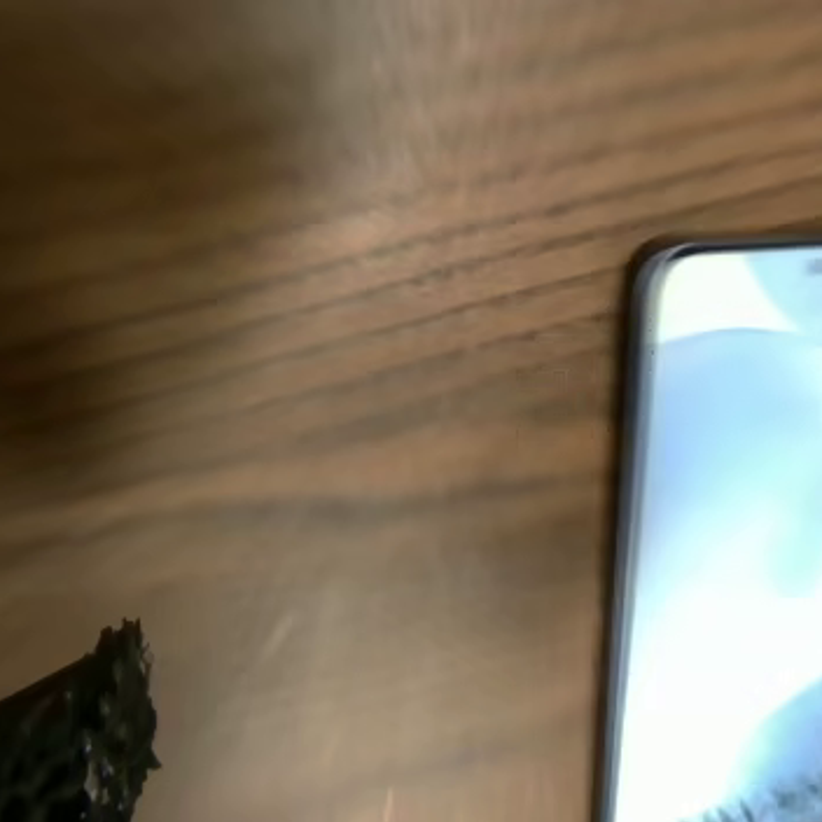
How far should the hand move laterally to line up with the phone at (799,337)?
The TCP must translate sideways to align with the phone at (799,337), by 5.3 centimetres to the right.
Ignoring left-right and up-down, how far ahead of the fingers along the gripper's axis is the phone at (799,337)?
Counting only the direction the gripper points, the phone at (799,337) is ahead of the jaw tips by 6.3 centimetres.
